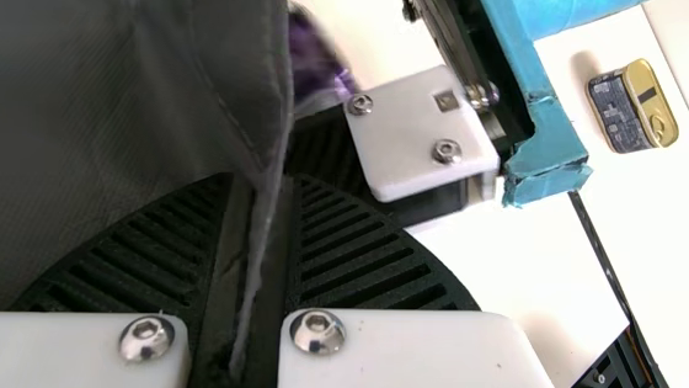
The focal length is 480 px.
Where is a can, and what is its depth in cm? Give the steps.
Location: (630, 104)
Edge pixels: (614, 71), (649, 148)
Span in the image = √((649 − 614)² + (148 − 71)²) = 85 px
Real span ≈ 9.0 cm
Depth = focal length × real span ÷ span in the image = 480 × 9.0 ÷ 85 = 50.8 cm
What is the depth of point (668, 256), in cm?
55.4
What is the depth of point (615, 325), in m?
0.482
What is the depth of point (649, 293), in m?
0.521
